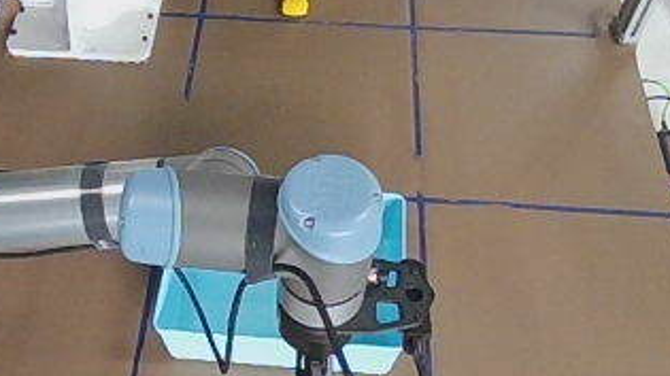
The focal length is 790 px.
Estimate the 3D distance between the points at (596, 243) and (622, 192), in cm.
11.6
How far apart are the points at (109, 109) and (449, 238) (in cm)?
60.9
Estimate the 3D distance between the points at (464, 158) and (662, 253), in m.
0.329
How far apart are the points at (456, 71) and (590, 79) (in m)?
0.236
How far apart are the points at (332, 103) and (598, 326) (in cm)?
55.7
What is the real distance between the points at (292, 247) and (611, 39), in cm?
111.3
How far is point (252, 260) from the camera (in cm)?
57.8
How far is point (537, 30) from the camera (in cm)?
145.9
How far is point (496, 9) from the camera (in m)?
1.500
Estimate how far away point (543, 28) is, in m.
1.463
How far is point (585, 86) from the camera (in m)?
1.384
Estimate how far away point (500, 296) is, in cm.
114.2
